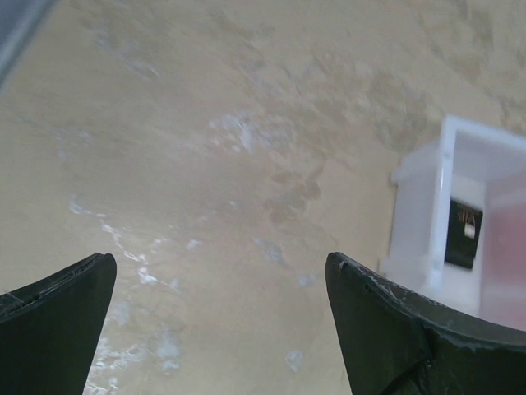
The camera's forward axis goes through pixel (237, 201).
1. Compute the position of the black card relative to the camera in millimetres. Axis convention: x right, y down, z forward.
(223, 34, 346)
